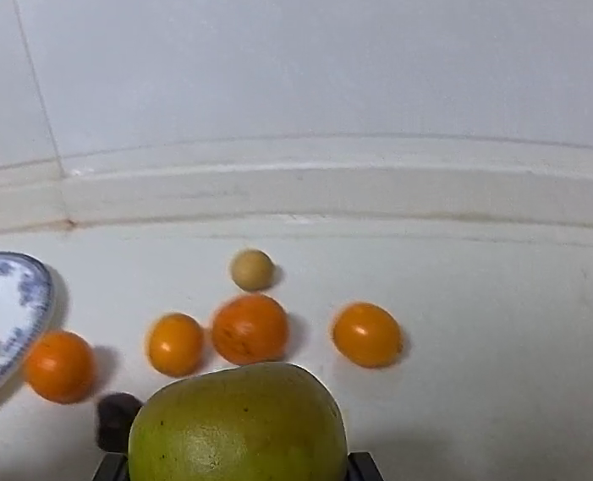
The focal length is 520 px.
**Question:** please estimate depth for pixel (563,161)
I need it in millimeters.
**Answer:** 367 mm

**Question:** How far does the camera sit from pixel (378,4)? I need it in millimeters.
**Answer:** 333 mm

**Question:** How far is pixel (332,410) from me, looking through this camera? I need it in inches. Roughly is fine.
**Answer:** 4 in

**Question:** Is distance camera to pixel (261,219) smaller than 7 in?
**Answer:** no

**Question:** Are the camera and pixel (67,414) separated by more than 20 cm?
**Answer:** yes

